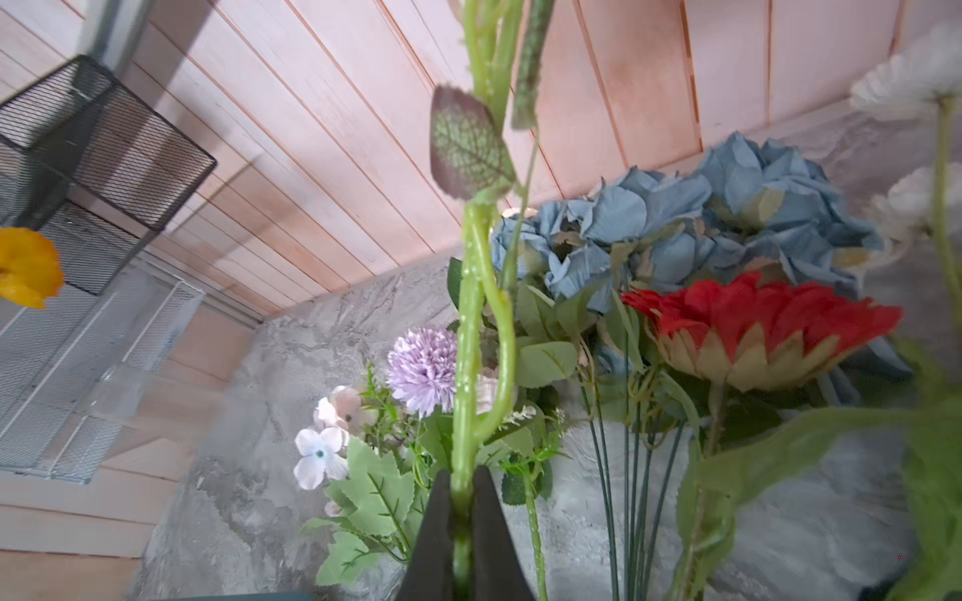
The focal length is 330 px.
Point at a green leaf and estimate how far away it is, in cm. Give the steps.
Pixel: (472, 166)
Edges: (430, 145), (501, 138)
Size in pixels = √((501 − 430)² + (145 − 138)²) = 71 px
Physical size ≈ 1.5 cm
Depth = focal length × physical size ÷ size in pixels = 330 × 1.5 ÷ 71 = 7.0 cm
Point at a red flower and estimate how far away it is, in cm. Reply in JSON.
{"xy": [746, 334], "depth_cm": 13.2}
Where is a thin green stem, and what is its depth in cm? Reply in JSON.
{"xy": [529, 485], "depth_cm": 23.3}
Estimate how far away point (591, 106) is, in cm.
32.2
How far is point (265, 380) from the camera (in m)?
0.615
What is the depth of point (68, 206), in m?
0.520
